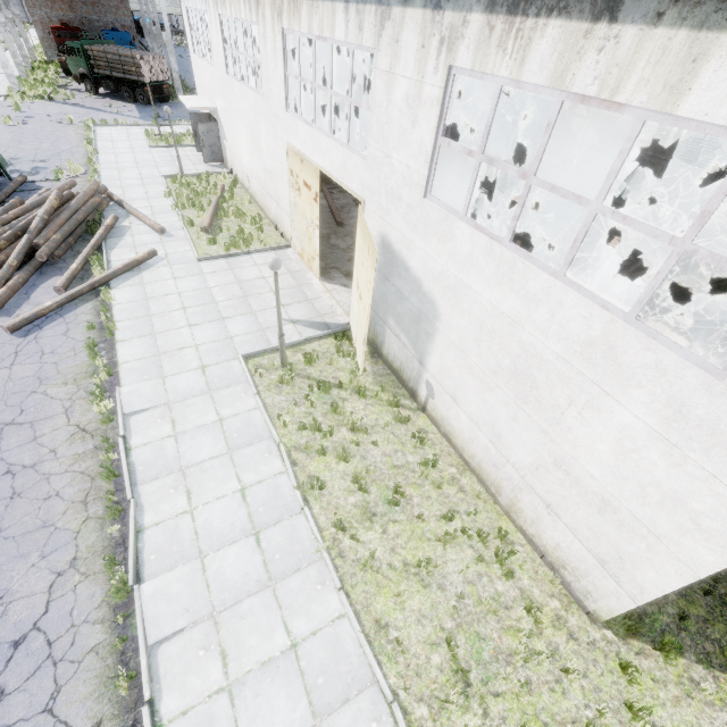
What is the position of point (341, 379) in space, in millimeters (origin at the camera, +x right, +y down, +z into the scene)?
(-625, 464, 10250)

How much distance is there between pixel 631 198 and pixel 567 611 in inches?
774

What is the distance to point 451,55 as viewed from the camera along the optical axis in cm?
581

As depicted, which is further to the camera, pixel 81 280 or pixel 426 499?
pixel 81 280

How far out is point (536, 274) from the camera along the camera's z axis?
5547mm

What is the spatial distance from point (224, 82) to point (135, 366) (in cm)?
1589

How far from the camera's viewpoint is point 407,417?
9.27 meters

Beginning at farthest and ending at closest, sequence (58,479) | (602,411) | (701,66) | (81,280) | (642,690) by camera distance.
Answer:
(81,280) → (58,479) → (642,690) → (602,411) → (701,66)

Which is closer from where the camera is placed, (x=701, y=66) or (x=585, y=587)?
(x=701, y=66)

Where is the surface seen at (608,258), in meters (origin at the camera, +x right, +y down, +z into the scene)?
(11.76, -5.05, 17.47)

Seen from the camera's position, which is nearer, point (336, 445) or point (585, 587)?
point (585, 587)

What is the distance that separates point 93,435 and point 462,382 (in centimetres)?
841

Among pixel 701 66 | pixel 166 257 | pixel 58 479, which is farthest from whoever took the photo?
pixel 166 257

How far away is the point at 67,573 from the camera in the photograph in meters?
6.33

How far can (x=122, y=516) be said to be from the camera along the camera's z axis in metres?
7.09

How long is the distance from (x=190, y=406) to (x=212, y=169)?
18643 mm

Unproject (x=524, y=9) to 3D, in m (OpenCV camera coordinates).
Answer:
(2.06, -4.53, 4.66)

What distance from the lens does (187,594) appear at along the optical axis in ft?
20.4

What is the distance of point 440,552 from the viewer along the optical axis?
23.4 feet

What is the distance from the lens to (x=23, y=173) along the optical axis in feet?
62.2

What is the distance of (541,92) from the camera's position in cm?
481

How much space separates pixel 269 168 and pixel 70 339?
9.98 m

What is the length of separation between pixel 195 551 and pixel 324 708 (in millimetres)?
3303
